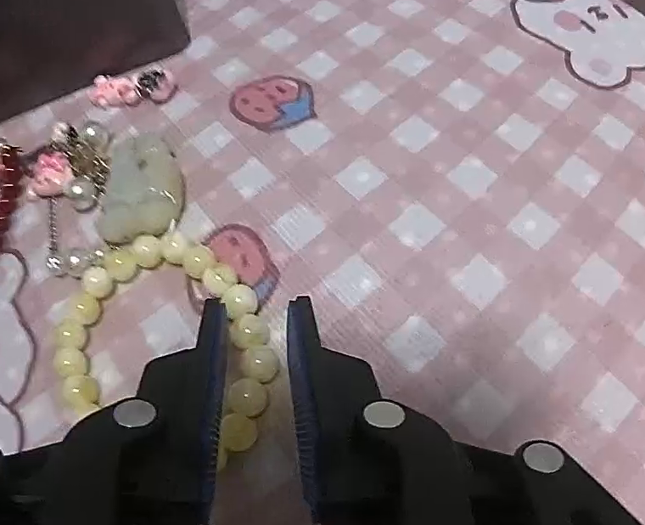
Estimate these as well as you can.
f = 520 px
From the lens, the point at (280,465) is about 12.2 centimeters away.
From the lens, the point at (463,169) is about 15.4 centimeters away.
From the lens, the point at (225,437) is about 12.5 centimeters away.
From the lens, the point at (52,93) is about 19.7 centimeters away.
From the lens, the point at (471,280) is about 13.8 centimeters away.
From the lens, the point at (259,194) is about 16.1 centimeters away.
